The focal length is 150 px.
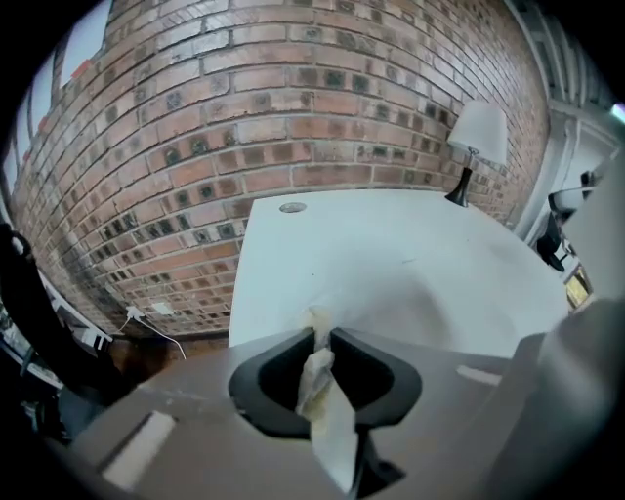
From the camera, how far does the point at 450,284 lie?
0.151m

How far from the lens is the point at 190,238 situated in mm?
371

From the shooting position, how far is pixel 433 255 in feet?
0.632

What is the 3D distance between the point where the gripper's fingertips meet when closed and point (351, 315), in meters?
0.033

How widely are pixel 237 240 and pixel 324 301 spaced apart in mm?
388

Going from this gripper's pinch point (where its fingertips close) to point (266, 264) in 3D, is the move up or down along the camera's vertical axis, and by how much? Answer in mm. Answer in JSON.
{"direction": "up", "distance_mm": 42}

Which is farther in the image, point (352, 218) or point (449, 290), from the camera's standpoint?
point (352, 218)

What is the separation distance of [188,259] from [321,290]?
0.506 m

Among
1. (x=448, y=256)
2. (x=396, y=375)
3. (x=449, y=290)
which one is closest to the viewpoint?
(x=396, y=375)

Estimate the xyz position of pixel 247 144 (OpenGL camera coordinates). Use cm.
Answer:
(-15.9, 25.5, -27.4)

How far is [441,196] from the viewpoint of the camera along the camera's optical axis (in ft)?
1.448

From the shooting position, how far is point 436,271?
0.552 ft

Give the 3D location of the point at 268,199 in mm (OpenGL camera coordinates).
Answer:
(-124, 142, -354)

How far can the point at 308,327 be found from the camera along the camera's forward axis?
104 mm

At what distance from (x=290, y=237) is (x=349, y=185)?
0.289 m

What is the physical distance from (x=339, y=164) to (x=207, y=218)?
0.393m

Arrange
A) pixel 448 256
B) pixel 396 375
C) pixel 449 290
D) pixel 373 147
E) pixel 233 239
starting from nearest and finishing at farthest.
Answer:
1. pixel 396 375
2. pixel 449 290
3. pixel 448 256
4. pixel 373 147
5. pixel 233 239

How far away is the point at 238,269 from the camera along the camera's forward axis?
0.177 meters

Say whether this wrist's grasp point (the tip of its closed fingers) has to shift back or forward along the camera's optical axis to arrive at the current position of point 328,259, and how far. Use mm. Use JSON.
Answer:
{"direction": "forward", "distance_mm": 79}

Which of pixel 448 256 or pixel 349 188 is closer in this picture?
pixel 448 256

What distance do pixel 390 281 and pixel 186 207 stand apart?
49.2 cm

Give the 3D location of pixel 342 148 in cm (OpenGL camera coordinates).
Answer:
(6.6, 27.7, -33.4)

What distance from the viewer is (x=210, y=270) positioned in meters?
0.460

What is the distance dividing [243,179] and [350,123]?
0.990 ft

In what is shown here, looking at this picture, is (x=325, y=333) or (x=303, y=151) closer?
(x=325, y=333)

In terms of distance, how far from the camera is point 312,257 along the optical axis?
0.192 m

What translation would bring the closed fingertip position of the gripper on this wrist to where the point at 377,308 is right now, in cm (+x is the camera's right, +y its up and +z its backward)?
(5.2, 0.1, -2.7)
